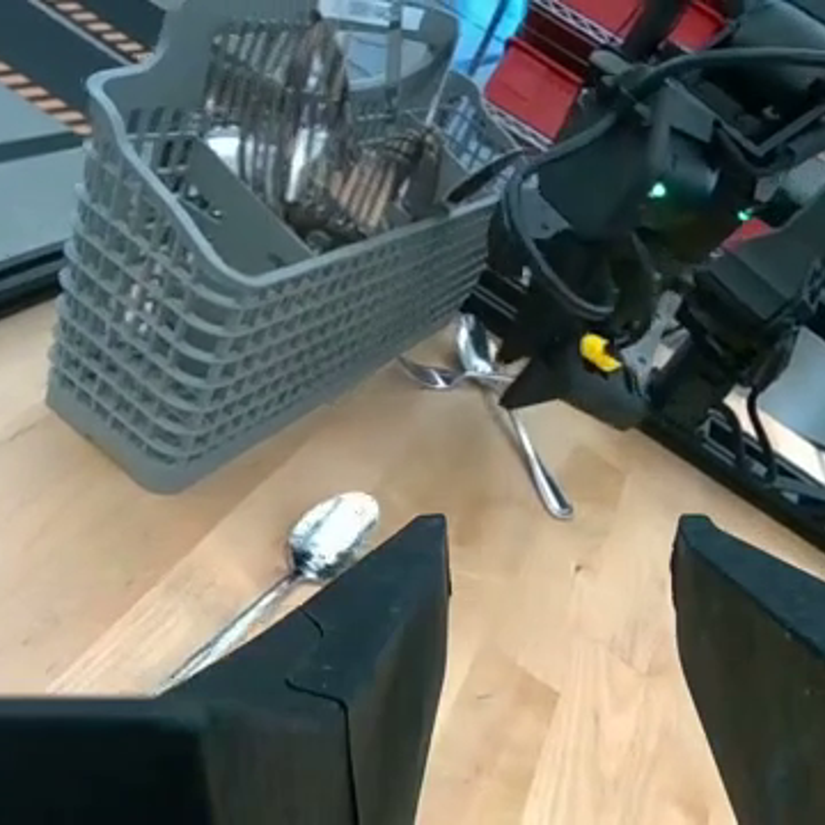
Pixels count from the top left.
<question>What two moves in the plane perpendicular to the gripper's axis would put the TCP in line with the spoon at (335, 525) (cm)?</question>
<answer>left 9cm / down 12cm</answer>
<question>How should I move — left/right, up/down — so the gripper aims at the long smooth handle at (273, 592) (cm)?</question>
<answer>left 11cm / down 14cm</answer>
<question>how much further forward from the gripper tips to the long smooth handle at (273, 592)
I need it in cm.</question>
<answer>20cm</answer>
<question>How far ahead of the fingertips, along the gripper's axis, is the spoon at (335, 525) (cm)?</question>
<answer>23cm</answer>
